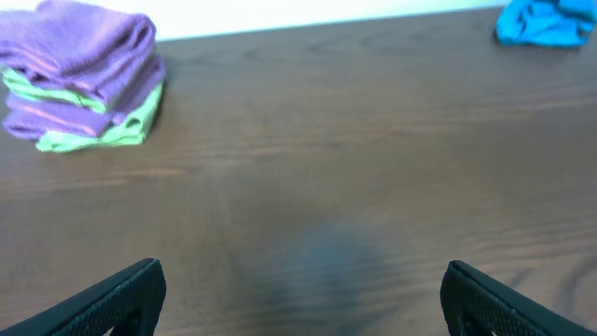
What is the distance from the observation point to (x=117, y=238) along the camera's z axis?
276mm

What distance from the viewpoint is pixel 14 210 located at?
29.6cm

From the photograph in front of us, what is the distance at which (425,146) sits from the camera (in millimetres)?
358

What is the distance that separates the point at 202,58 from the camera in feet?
1.645

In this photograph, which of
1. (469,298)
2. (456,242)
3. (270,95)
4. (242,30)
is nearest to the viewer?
(469,298)

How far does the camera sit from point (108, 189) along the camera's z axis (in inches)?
12.41

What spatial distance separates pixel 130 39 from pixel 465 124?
0.425 m

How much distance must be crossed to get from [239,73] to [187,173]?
0.209 m

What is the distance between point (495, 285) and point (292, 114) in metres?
0.346

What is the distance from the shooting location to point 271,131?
376mm

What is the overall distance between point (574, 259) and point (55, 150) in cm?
53.9

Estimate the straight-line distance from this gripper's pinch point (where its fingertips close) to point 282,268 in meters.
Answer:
0.170

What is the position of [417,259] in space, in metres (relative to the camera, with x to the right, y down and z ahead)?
(0.101, 0.078, 0.262)

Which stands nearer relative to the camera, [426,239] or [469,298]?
[469,298]

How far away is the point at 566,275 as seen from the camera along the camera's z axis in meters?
0.251

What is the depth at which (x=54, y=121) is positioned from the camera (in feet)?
1.101

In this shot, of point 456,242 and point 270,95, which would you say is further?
point 270,95

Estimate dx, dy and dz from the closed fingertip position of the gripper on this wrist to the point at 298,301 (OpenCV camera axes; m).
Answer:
(-0.001, 0.071, 0.144)

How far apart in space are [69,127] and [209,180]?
17.1cm

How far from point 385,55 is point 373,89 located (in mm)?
107

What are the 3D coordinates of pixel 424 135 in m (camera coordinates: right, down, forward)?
(0.152, -0.040, 0.371)

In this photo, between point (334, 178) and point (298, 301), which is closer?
point (298, 301)

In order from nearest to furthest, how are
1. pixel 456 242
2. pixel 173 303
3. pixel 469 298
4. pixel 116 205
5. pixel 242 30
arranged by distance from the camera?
1. pixel 469 298
2. pixel 173 303
3. pixel 456 242
4. pixel 116 205
5. pixel 242 30

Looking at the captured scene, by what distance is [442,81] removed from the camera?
1.484 feet

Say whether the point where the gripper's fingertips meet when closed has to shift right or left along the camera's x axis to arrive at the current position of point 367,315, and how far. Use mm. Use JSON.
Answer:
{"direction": "right", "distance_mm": 52}

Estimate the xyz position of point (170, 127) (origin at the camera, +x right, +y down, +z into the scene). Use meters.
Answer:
(-0.165, -0.052, 0.382)

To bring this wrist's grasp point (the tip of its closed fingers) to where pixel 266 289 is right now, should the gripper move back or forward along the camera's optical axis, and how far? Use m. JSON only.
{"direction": "forward", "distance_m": 0.149}
